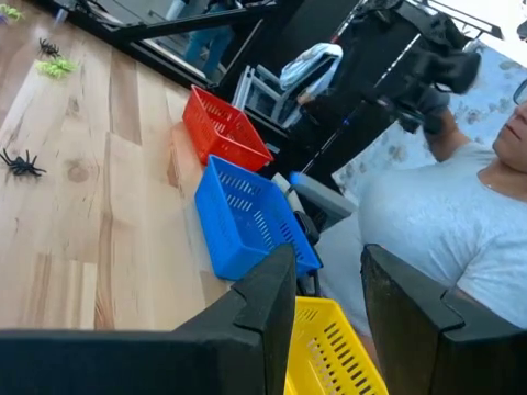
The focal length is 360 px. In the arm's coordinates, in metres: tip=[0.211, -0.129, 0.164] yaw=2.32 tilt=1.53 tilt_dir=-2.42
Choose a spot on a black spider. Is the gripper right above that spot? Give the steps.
Black spider: pixel (20, 166)
Spot straight below the gripper: below the image
Error right in the image ≈ -0.178 m
Error up in the image ≈ 0.193 m
Image right, in the arm's axes = (cos(yaw), sin(yaw)) = (cos(2.32), sin(2.32)) = (-0.681, 0.732)
Image up, in the arm's axes = (-sin(yaw), cos(yaw)) = (-0.732, -0.681)
Move = error right * image right + error up * image up = -0.178 * (-0.681, 0.732) + 0.193 * (-0.732, -0.681) = (-0.020, -0.262) m
New position = tip + move = (0.211, -0.129) + (-0.020, -0.262) = (0.191, -0.391) m
Length of the move = sqrt((-0.020)^2 + (-0.262)^2) = 0.263 m
Lined up (within 0.02 m)? 0.263 >= 0.02, so no
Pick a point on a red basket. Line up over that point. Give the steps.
Red basket: pixel (215, 138)
Spot straight below the gripper: below the image
Error right in the image ≈ -0.070 m
Error up in the image ≈ 0.401 m
Image right, in the arm's axes = (cos(yaw), sin(yaw)) = (cos(2.32), sin(2.32)) = (-0.681, 0.732)
Image up, in the arm's axes = (-sin(yaw), cos(yaw)) = (-0.732, -0.681)
Move = error right * image right + error up * image up = -0.070 * (-0.681, 0.732) + 0.401 * (-0.732, -0.681) = (-0.246, -0.324) m
New position = tip + move = (0.211, -0.129) + (-0.246, -0.324) = (-0.035, -0.453) m
Length of the move = sqrt((-0.246)^2 + (-0.324)^2) = 0.407 m
Lined up to begin with (within 0.02 m)? 0.407 >= 0.02, so no
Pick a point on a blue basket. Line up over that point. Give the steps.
Blue basket: pixel (247, 219)
Spot straight below the gripper: below the image
Error right in the image ≈ 0.028 m
Error up in the image ≈ 0.341 m
Image right, in the arm's axes = (cos(yaw), sin(yaw)) = (cos(2.32), sin(2.32)) = (-0.681, 0.732)
Image up, in the arm's axes = (-sin(yaw), cos(yaw)) = (-0.732, -0.681)
Move = error right * image right + error up * image up = 0.028 * (-0.681, 0.732) + 0.341 * (-0.732, -0.681) = (-0.269, -0.212) m
New position = tip + move = (0.211, -0.129) + (-0.269, -0.212) = (-0.058, -0.341) m
Length of the move = sqrt((-0.269)^2 + (-0.212)^2) = 0.342 m
Lined up to begin with (within 0.02 m)? 0.342 >= 0.02, so no
